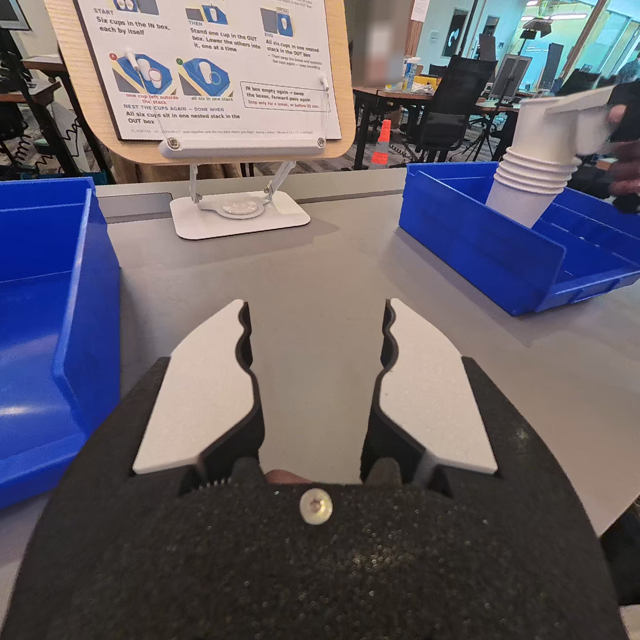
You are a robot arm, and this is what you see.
| farther from viewpoint the spot at pixel x=596, y=41 vs the spot at pixel x=259, y=193 | the spot at pixel x=596, y=41 |
| the spot at pixel x=33, y=242 depth | 0.293 m |
| measured depth of the spot at pixel x=121, y=110 | 0.288 m |
| more distant of the spot at pixel x=320, y=163 / the spot at pixel x=554, y=345 | the spot at pixel x=320, y=163 |
| depth reading for the spot at pixel x=157, y=220 | 0.447 m |
| the spot at pixel x=596, y=41 to the spot at pixel x=157, y=220 dist | 7.962 m |
